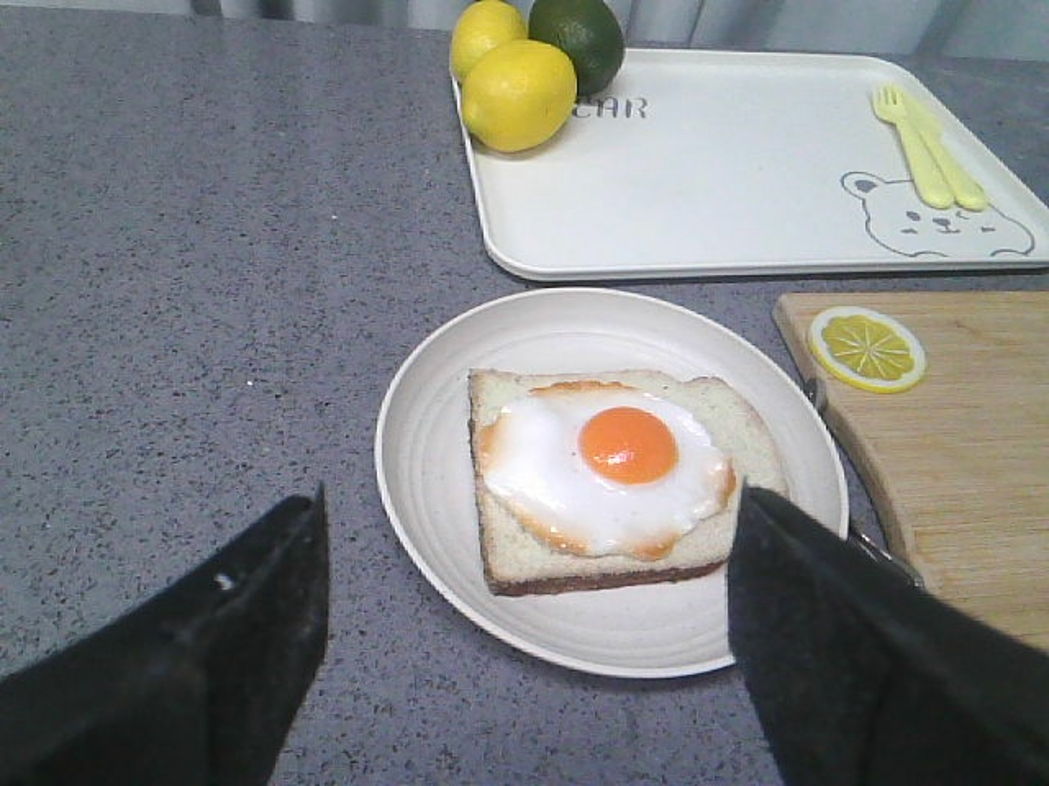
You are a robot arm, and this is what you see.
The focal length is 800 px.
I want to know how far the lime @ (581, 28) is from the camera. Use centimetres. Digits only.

55

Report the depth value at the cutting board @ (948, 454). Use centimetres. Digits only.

37

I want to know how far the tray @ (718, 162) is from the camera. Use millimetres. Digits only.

555

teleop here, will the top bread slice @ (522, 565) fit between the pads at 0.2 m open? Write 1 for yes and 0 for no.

1

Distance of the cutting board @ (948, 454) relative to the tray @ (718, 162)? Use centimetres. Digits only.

26

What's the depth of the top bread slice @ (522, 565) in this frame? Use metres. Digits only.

0.31

